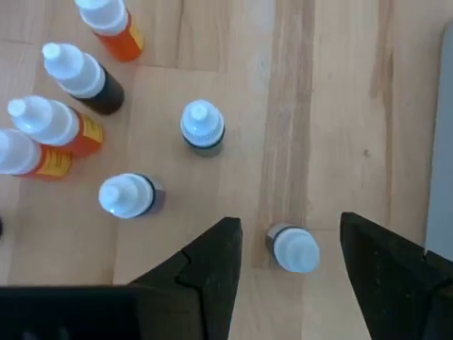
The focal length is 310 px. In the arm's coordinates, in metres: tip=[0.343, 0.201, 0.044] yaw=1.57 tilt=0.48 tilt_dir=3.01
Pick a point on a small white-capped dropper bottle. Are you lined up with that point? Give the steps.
Small white-capped dropper bottle: at (292, 247)
Going straight down, the gripper lands at: (278, 218)
Gap right in the picture ≈ 0.001 m
Gap up in the picture ≈ -0.011 m
Picture right, in the arm's axes = (cos(yaw), sin(yaw)) = (cos(1.57), sin(1.57)) = (0.001, 1.000)
Picture up, in the arm's axes = (-sin(yaw), cos(yaw)) = (-1.000, 0.001)
Move = gap right × picture right + gap up × picture up = 0.001 × (0.001, 1.000) + (-0.011) × (-1.000, 0.001) = (0.011, 0.001) m
New position = tip + move = (0.343, 0.201) + (0.011, 0.001) = (0.354, 0.202) m
Length of the move = √(0.011² + 0.001²) = 0.011 m
Lined up (within 0.02 m)? 0.011 < 0.02, so yes
